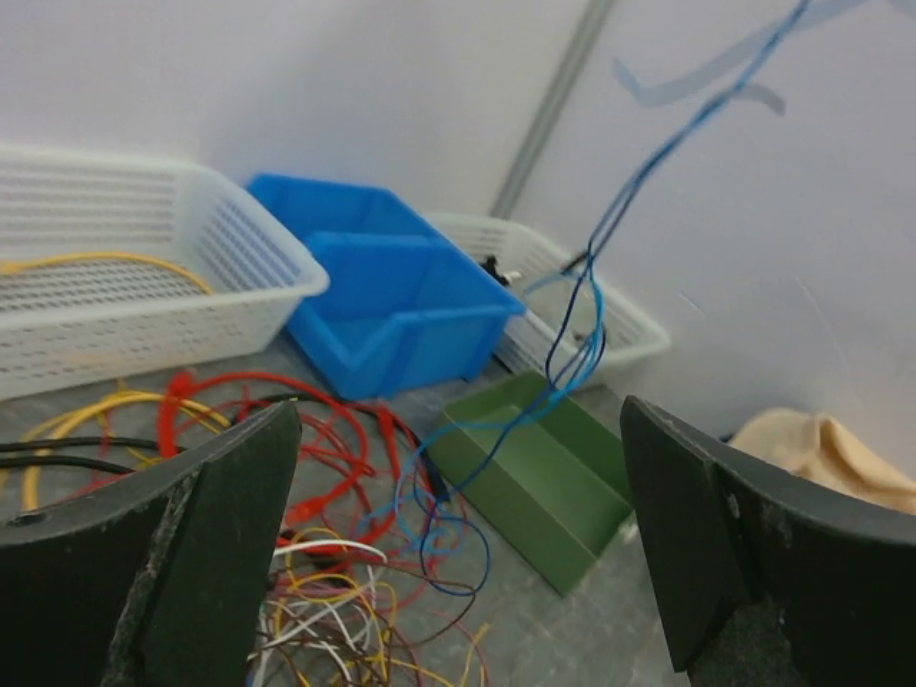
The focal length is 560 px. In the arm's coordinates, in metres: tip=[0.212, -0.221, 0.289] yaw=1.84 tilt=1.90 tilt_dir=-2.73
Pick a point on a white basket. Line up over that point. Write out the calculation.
White basket: pixel (80, 322)
Going straight down, the gripper lands: below the picture
Gap right in the picture ≈ -0.209 m
Gap up in the picture ≈ 0.217 m
Picture right, in the arm's axes = (cos(yaw), sin(yaw)) = (cos(1.84), sin(1.84)) = (-0.266, 0.964)
Picture up, in the arm's axes = (-sin(yaw), cos(yaw)) = (-0.964, -0.266)
Move = gap right * picture right + gap up * picture up = -0.209 * (-0.266, 0.964) + 0.217 * (-0.964, -0.266) = (-0.154, -0.259) m
Target = tip + move = (0.212, -0.221) + (-0.154, -0.259) = (0.058, -0.480) m
Distance to move = sqrt((-0.154)^2 + (-0.259)^2) = 0.301 m
Lined up already (within 0.02 m)? 0.301 >= 0.02, so no
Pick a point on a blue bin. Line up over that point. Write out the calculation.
Blue bin: pixel (408, 315)
Going straight down, the gripper lands: below the picture
Gap right in the picture ≈ 0.009 m
Gap up in the picture ≈ 0.361 m
Picture right, in the arm's axes = (cos(yaw), sin(yaw)) = (cos(1.84), sin(1.84)) = (-0.266, 0.964)
Picture up, in the arm's axes = (-sin(yaw), cos(yaw)) = (-0.964, -0.266)
Move = gap right * picture right + gap up * picture up = 0.009 * (-0.266, 0.964) + 0.361 * (-0.964, -0.266) = (-0.350, -0.087) m
Target = tip + move = (0.212, -0.221) + (-0.350, -0.087) = (-0.138, -0.308) m
Distance to move = sqrt((-0.350)^2 + (-0.087)^2) = 0.361 m
Lined up already (within 0.02 m)? 0.361 >= 0.02, so no
